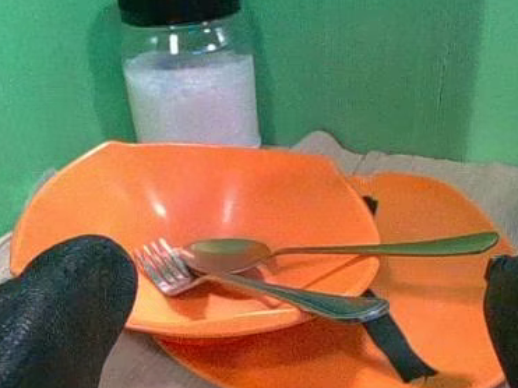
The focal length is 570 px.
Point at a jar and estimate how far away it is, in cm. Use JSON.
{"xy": [189, 69], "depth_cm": 42.0}
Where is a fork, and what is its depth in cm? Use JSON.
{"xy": [158, 257], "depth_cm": 32.9}
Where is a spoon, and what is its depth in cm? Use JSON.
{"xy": [214, 256], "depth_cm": 33.1}
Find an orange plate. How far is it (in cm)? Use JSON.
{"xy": [321, 367], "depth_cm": 26.8}
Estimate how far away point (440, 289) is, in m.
0.31
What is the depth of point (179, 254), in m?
0.34
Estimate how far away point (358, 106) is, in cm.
47.8
